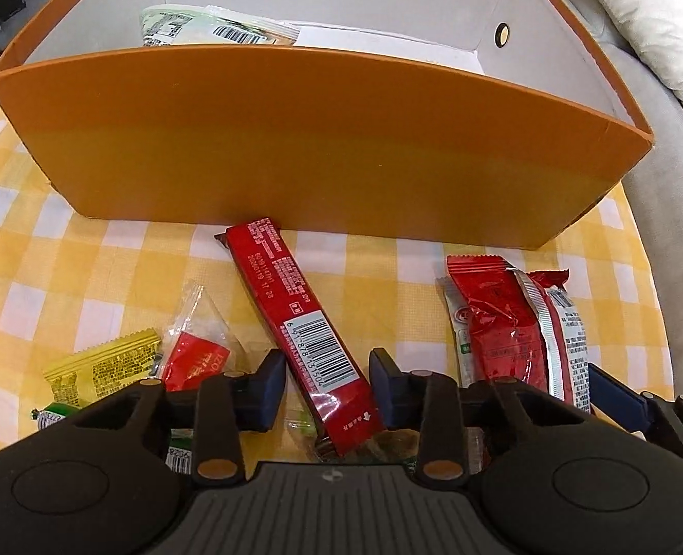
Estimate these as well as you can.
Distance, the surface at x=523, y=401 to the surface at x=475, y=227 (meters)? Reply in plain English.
approx 0.123 m

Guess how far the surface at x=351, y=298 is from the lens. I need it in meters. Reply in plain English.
Maybe 0.193 m.

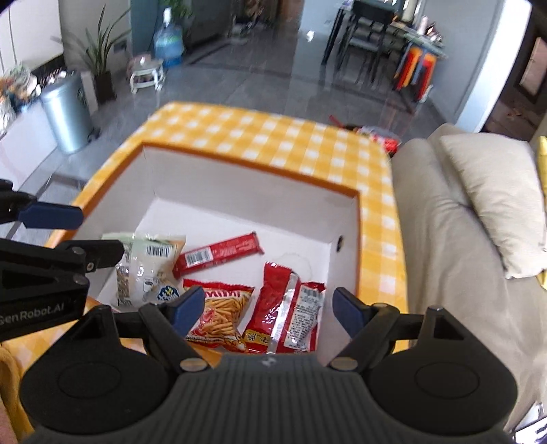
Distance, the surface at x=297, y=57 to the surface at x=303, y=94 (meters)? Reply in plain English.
approx 1.081 m

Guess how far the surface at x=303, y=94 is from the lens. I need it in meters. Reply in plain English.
Maybe 1.655 m.

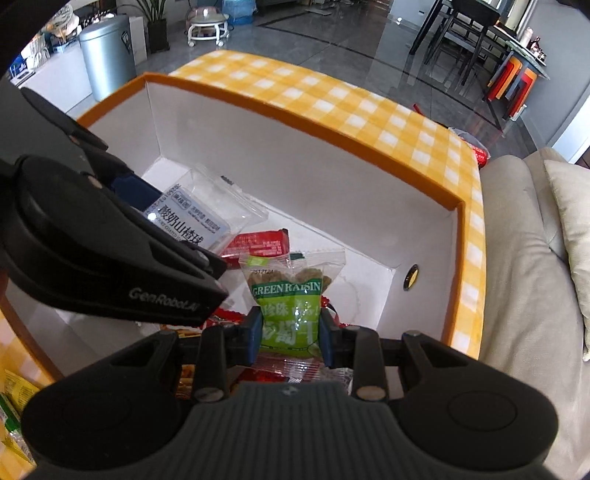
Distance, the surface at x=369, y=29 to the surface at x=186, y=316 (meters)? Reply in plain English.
approx 3.150 m

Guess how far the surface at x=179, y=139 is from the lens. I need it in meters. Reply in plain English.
Maybe 0.242 m.

